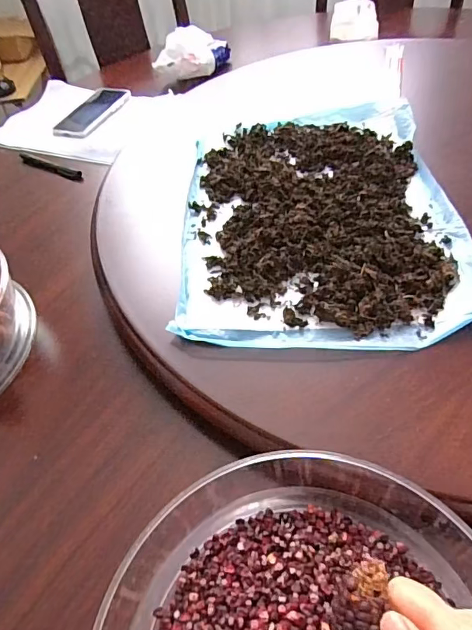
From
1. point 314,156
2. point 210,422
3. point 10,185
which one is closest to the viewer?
point 210,422

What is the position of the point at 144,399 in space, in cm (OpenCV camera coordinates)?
(-8.7, 8.1, 44.8)

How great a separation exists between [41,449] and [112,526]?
0.350ft

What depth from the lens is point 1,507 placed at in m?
0.395

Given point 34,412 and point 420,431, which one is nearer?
point 420,431

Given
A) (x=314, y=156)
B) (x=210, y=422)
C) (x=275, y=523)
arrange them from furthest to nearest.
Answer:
(x=314, y=156)
(x=210, y=422)
(x=275, y=523)

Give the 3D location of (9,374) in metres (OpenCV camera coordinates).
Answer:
(-0.234, 0.061, 0.484)

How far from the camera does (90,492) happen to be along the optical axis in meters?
0.395

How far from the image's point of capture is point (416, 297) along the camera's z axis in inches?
17.51

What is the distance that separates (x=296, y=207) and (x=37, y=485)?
1.262 ft

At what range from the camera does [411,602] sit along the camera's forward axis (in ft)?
0.733

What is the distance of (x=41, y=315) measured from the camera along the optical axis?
53.4cm

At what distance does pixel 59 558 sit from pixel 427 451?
0.298m

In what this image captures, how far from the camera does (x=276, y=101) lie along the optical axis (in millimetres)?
719

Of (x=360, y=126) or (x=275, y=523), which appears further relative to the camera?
(x=360, y=126)

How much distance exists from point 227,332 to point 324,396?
10.8cm

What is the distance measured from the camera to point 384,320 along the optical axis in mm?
432

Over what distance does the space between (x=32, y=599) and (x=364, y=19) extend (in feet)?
3.397

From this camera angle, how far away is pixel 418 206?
1.788 feet

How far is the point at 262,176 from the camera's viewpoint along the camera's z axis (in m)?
0.576

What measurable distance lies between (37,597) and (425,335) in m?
0.383

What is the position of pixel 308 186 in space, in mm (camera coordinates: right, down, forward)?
(88, -155, 567)
